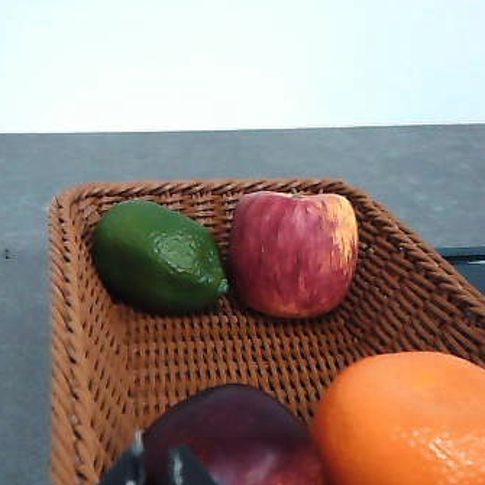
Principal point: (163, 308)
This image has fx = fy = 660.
With axes x forward, y left, z up, give the vector in cm that goes from the camera to the apple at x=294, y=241. (33.8, -6.7, 3.5)
